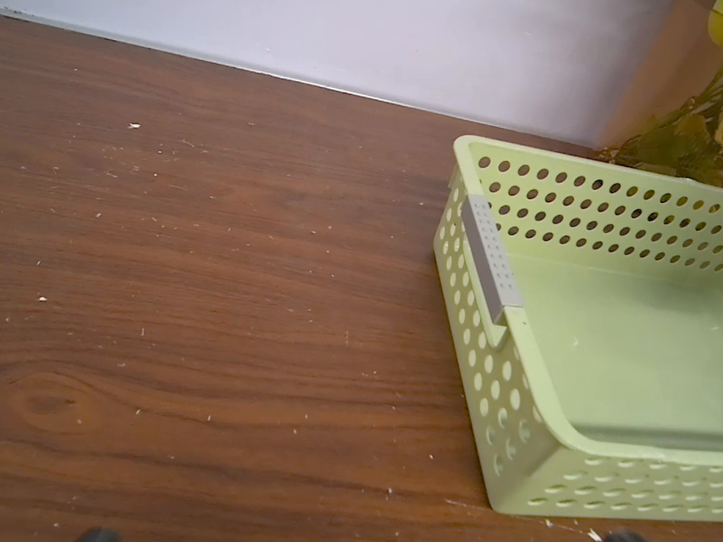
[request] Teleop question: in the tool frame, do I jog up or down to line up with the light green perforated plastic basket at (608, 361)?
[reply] It's down in the gripper's frame.
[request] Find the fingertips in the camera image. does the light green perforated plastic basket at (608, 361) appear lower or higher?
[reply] In the camera image, the light green perforated plastic basket at (608, 361) appears higher than the fingertips.
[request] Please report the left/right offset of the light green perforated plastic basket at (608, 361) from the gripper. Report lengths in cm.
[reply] It's 16.7 centimeters to the right.
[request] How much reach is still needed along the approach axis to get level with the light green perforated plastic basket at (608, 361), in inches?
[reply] About 7.8 inches, forward only.
